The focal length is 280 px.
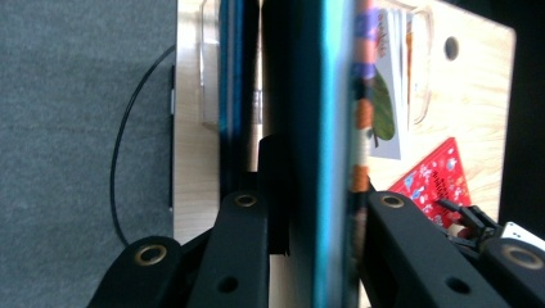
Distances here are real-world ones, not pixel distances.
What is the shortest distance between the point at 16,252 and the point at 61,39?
0.622 m

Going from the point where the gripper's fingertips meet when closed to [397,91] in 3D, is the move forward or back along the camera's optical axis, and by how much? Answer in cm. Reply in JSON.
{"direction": "forward", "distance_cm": 21.4}

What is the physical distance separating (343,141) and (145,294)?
0.050 metres

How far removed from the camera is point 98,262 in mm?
881

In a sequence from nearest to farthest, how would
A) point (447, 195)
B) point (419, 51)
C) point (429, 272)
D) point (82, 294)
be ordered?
point (429, 272)
point (419, 51)
point (447, 195)
point (82, 294)

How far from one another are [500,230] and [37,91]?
116.6 cm

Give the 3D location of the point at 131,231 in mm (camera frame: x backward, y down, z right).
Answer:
(-918, 257, -465)

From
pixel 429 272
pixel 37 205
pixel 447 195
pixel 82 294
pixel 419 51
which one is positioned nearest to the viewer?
pixel 429 272

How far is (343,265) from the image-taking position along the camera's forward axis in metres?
0.067

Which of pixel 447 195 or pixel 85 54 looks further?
pixel 85 54

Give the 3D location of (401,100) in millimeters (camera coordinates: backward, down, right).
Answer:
(-331, -63, 154)

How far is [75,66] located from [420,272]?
3.326 ft

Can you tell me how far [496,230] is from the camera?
1.719 feet

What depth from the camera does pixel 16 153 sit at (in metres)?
0.770

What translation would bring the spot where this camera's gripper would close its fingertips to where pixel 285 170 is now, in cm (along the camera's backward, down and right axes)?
(2.1, 0.3, -0.5)

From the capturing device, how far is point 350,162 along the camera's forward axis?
0.212 feet

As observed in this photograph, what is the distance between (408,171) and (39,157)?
968mm

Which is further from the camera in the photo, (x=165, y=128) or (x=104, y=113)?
(x=165, y=128)

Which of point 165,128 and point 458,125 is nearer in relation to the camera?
point 458,125

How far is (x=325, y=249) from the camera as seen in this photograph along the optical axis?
0.220 ft

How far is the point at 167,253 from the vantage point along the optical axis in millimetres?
61

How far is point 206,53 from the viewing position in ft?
1.160

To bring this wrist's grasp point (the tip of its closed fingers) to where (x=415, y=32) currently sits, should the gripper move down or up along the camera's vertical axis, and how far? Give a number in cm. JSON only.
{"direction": "up", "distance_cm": 14.9}

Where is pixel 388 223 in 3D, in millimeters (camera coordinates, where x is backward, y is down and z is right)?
(-67, 17, 28)

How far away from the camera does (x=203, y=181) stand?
366mm

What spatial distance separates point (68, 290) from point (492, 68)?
1325mm

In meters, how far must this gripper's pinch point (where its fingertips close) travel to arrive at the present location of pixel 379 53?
0.269
